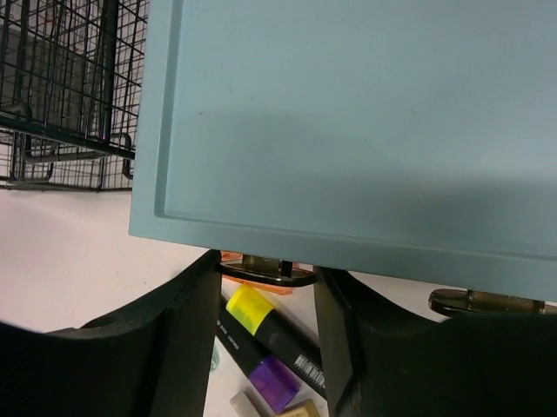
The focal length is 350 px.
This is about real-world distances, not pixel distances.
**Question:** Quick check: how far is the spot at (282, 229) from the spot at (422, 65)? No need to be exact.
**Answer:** 5 cm

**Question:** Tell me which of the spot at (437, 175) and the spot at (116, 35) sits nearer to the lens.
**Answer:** The spot at (437, 175)

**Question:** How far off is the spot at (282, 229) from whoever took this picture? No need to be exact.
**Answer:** 10 cm

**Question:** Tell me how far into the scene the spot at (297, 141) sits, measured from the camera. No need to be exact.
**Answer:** 10 cm

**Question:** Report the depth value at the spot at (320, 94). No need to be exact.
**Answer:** 9 cm

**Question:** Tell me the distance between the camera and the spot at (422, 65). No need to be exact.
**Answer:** 8 cm

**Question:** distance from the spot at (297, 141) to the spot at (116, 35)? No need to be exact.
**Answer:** 37 cm

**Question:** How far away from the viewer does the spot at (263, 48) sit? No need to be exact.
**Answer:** 10 cm

